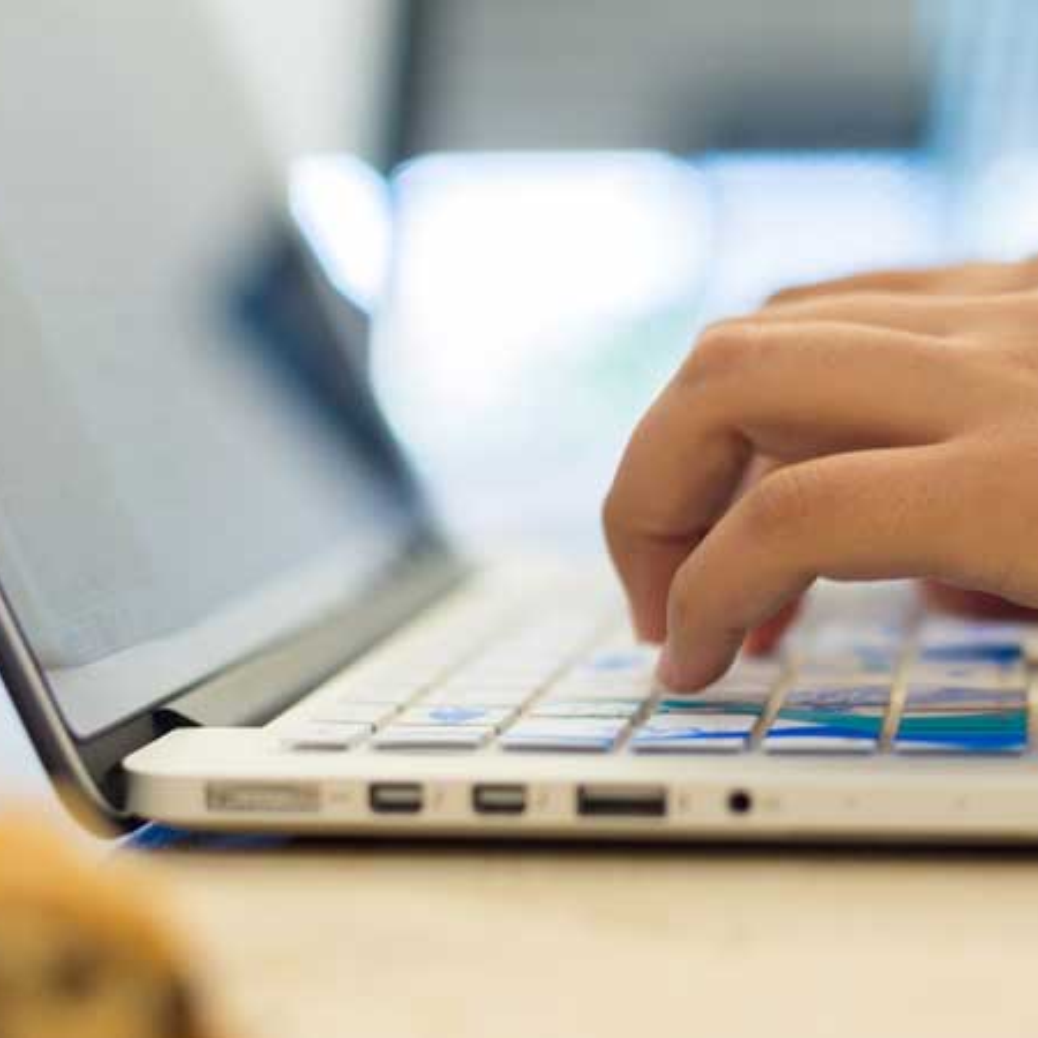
(1) What does the keyboard key at <960, 732> measure lengthwise?
Solution: approximately 18 millimetres
